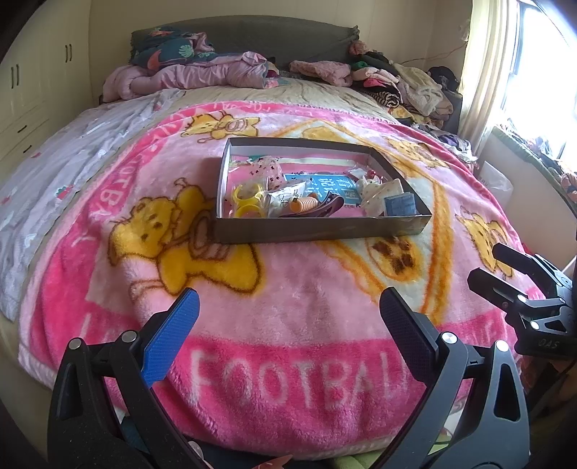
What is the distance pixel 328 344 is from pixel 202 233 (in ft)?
0.623

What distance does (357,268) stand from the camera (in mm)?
253

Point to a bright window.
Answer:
(534, 72)

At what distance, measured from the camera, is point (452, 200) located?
41.0cm

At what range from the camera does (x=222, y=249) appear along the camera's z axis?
0.246m

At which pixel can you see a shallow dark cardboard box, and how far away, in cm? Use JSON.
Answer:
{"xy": [325, 228], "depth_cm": 25.7}

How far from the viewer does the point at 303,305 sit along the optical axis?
0.709 ft

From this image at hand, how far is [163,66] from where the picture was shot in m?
0.929

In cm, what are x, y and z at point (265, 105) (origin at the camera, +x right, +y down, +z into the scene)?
(-7.6, -42.7, 67.5)

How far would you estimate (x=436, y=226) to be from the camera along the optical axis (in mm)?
323

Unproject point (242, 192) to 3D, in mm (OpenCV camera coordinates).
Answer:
(-59, -48, 281)

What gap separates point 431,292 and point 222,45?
2183mm

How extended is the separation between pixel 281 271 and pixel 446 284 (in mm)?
229

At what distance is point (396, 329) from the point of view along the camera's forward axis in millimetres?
89

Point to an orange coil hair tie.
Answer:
(307,206)

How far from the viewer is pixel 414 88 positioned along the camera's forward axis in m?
1.304

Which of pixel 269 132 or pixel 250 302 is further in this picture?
pixel 269 132

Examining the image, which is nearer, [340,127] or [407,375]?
[407,375]

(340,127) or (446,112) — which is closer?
(340,127)

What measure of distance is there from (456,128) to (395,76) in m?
0.681

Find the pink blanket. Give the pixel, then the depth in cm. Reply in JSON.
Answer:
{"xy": [289, 289], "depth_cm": 22.7}
